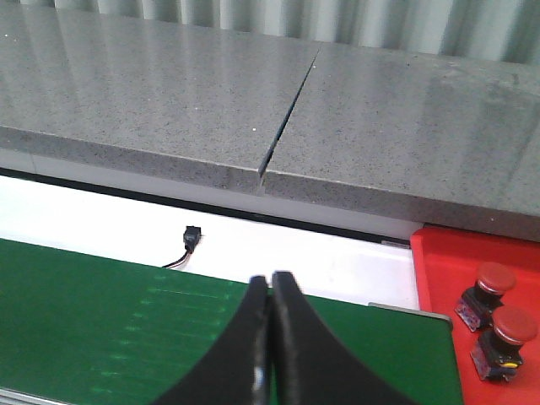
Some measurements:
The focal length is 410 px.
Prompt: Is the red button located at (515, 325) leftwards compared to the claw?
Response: No

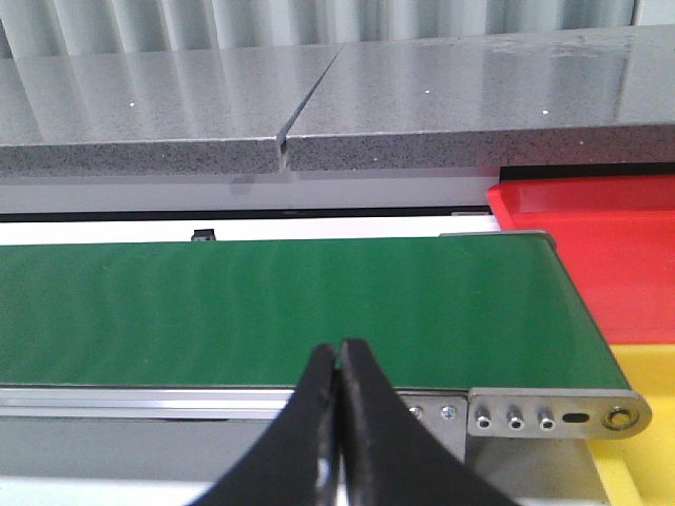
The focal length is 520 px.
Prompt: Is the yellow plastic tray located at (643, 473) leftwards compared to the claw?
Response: No

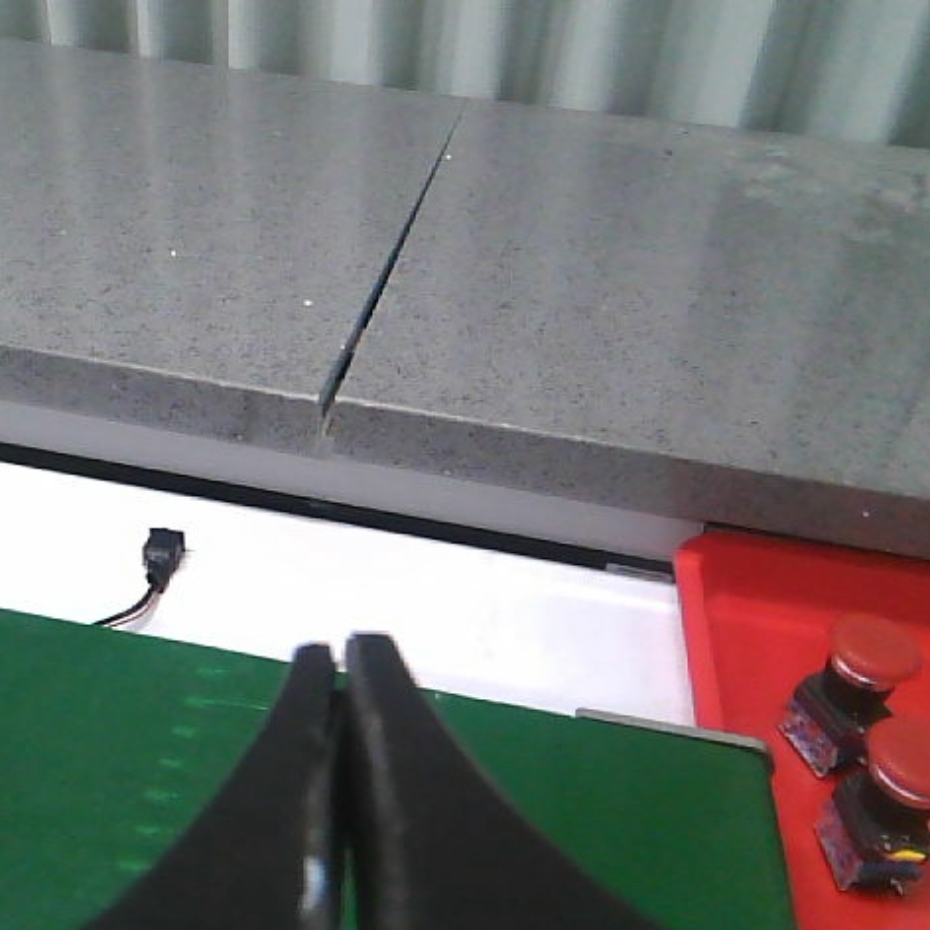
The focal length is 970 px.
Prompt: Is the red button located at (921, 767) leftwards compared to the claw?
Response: No

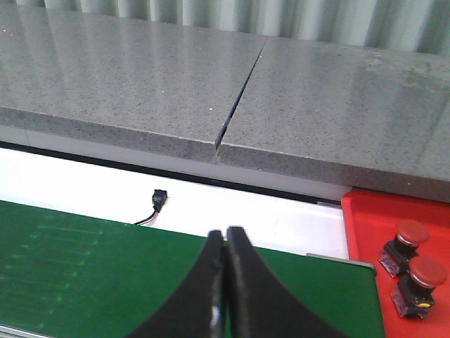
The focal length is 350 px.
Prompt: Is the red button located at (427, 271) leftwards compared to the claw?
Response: No

